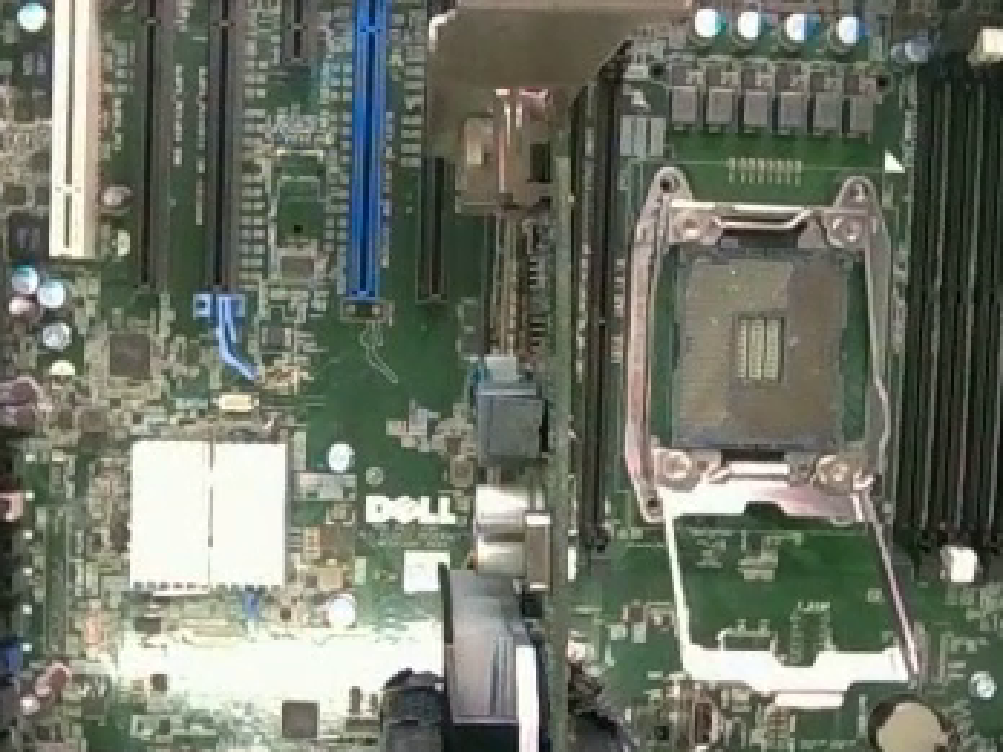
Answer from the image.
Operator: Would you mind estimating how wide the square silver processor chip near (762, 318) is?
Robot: approx. 1.9 inches
